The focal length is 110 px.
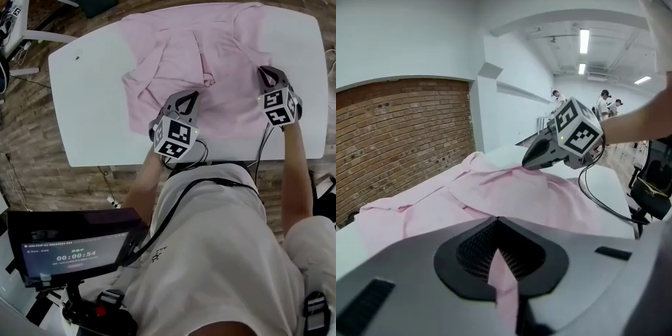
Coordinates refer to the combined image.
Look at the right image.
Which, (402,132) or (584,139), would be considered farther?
(402,132)

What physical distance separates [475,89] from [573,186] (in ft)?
5.20

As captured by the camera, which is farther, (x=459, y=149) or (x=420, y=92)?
(x=459, y=149)

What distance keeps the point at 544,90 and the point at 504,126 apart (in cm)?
298.2

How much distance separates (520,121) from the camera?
2.82m

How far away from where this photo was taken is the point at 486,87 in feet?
4.37

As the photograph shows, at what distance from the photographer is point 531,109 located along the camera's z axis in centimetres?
328.1

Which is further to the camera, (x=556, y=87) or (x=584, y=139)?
(x=556, y=87)

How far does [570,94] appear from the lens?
4506 millimetres

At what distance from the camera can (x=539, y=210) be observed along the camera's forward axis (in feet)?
0.73

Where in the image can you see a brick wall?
[372,141]

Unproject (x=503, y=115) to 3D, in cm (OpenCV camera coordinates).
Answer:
(-0.5, -108.9, 214.5)

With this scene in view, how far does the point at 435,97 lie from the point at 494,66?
86.9cm

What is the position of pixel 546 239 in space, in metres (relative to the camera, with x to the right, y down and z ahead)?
(0.029, 0.048, 0.064)

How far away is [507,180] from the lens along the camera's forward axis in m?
0.32

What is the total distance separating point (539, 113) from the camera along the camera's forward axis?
395.5cm

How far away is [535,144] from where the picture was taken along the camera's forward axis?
287 mm

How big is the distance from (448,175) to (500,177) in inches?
6.97
